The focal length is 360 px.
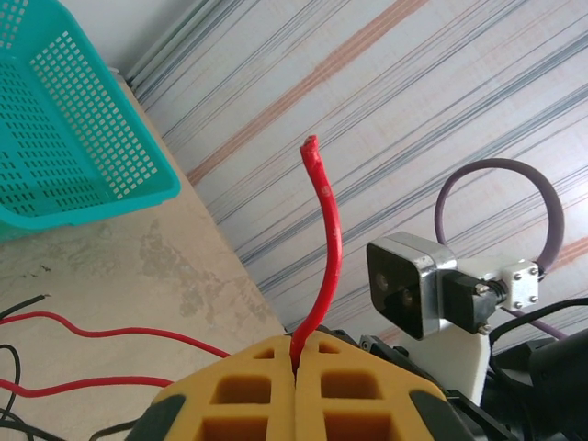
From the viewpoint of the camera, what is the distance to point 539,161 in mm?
615

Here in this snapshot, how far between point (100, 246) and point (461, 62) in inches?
25.82

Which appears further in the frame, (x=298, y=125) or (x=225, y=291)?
(x=298, y=125)

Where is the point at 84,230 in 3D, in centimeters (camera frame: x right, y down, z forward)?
(-27.7, 1.6, 48.0)

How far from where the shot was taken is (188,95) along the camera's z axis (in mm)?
790

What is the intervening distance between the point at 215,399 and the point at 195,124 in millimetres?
797

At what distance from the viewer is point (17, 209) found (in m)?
0.416

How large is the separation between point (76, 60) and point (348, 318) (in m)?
0.681

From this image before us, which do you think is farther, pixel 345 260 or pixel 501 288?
pixel 345 260

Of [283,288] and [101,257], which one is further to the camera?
[283,288]

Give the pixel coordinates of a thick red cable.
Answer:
(329,239)

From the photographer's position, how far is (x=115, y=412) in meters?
0.388

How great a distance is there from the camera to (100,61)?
1.739 ft

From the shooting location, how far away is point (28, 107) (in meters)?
0.507

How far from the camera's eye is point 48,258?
41.9 cm

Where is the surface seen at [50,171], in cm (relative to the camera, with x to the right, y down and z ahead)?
(-32.5, -6.4, 48.1)

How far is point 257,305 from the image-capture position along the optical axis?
0.713 metres

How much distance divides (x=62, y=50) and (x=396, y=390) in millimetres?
656
